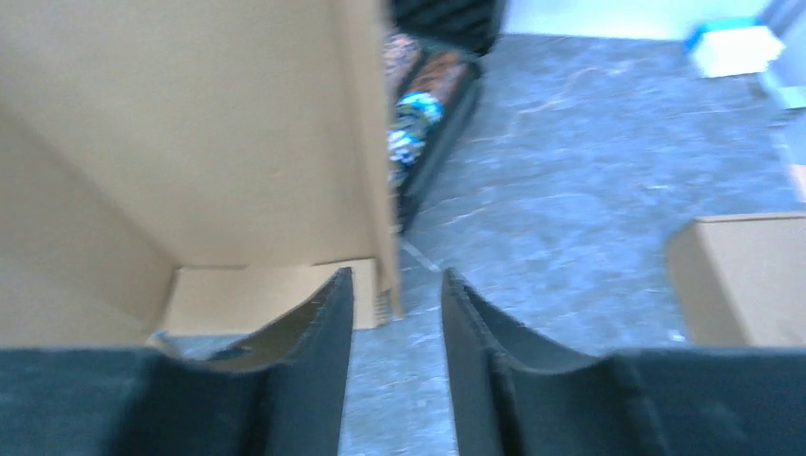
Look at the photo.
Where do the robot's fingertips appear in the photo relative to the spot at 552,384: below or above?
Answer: above
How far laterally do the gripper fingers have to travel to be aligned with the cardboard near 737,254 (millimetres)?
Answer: right 257
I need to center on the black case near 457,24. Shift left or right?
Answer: right
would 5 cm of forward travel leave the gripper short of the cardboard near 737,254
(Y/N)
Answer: Y
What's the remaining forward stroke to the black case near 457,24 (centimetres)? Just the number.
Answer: 34.1
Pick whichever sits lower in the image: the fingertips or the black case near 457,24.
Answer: the fingertips
